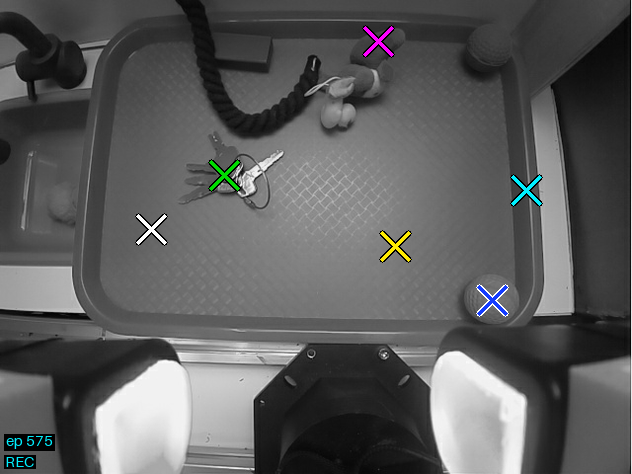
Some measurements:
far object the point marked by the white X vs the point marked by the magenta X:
point marked by the white X
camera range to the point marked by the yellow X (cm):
30.3
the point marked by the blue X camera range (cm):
27.2
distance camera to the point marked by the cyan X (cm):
28.8
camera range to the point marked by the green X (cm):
30.7
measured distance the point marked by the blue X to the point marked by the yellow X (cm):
9.4
